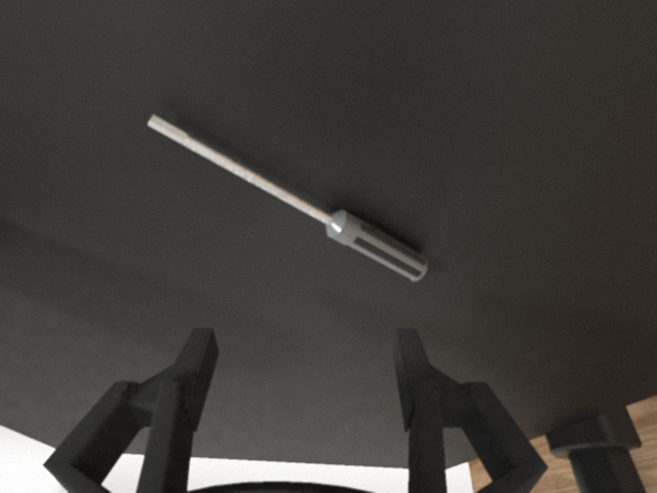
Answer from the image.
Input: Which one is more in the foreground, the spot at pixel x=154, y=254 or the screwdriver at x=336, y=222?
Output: the screwdriver at x=336, y=222
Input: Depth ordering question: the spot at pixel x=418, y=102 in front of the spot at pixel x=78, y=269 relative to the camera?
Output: yes
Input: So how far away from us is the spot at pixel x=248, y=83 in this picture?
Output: 10.3 centimetres
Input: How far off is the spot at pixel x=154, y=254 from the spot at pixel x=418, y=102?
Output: 12.7 centimetres
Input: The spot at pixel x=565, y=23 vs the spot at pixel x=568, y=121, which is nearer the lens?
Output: the spot at pixel x=565, y=23
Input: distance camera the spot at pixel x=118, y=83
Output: 10.4 centimetres
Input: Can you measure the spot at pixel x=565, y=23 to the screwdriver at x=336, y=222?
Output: 8.3 centimetres
